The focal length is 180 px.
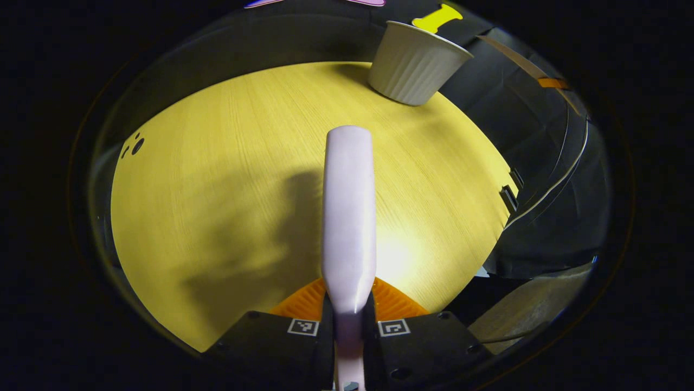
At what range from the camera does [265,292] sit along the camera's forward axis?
0.16 m

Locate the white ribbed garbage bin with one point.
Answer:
(415, 62)

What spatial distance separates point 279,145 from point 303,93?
13.8cm

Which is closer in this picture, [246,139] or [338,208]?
[338,208]

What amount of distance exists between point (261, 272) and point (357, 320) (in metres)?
0.13

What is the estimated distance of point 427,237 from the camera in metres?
0.21

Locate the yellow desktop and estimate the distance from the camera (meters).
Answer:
(217, 185), 0.172 meters

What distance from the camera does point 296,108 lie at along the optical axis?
0.23 meters

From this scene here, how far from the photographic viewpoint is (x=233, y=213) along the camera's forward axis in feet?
0.56

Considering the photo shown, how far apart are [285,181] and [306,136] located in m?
0.08

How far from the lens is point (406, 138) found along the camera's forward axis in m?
0.26

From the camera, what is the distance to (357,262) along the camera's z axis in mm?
92

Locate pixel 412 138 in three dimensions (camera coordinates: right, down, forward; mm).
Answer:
(110, -117, 261)

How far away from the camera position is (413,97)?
268 mm

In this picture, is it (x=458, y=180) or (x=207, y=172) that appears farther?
(x=458, y=180)

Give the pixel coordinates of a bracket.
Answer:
(508, 197)

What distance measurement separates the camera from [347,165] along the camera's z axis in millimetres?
108

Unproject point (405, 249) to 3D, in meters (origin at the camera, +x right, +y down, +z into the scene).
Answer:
(0.074, 0.072, 0.203)

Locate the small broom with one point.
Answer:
(349, 206)

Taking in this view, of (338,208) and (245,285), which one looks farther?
(245,285)

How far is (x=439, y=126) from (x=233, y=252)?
42.0cm
